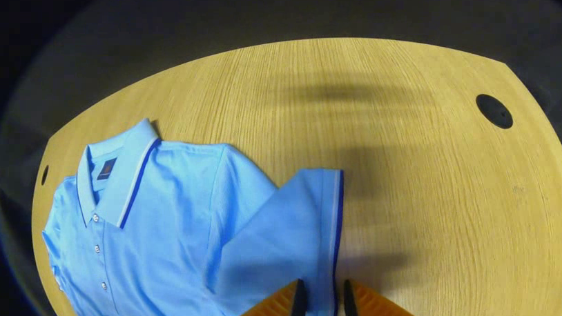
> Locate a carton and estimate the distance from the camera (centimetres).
carton not visible
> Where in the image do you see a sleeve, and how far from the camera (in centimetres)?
column 291, row 238, 13.4 cm
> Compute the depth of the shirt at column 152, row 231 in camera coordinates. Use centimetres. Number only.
15.4
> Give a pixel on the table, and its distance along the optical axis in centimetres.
column 442, row 196, 12.5 cm
